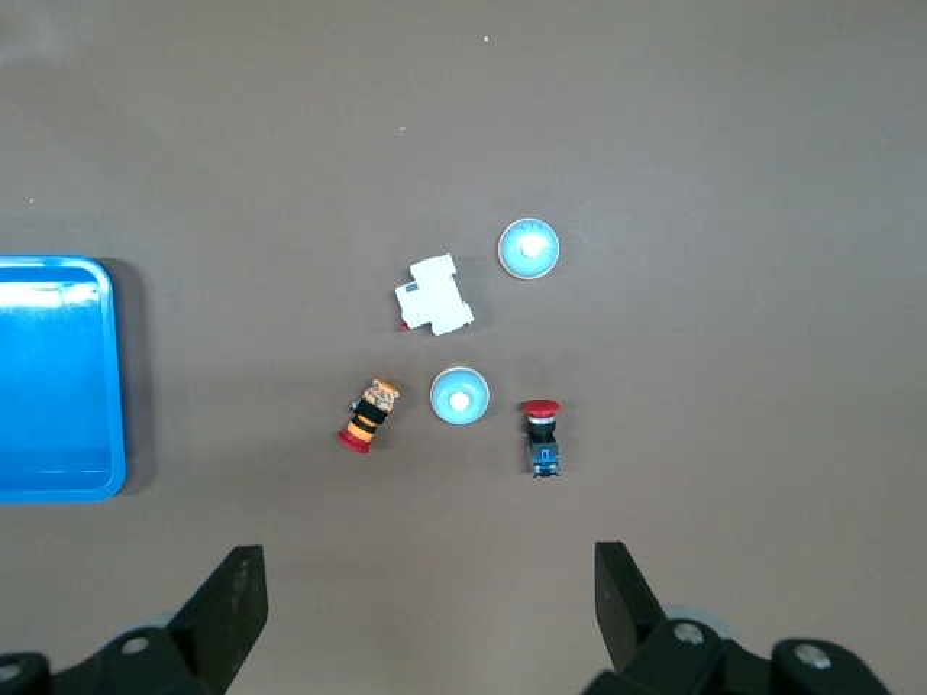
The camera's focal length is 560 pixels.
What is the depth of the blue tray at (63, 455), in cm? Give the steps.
Actual span: about 26.1 cm
Opposite edges: (63, 257), (63, 501)
Span in pixels = 501 - 257 = 244 px
Depth = focal length * actual span / span in pixels = 560 * 26.1 / 244 = 59.9 cm
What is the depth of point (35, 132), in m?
0.589
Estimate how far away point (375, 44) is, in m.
0.582
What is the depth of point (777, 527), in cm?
63.8
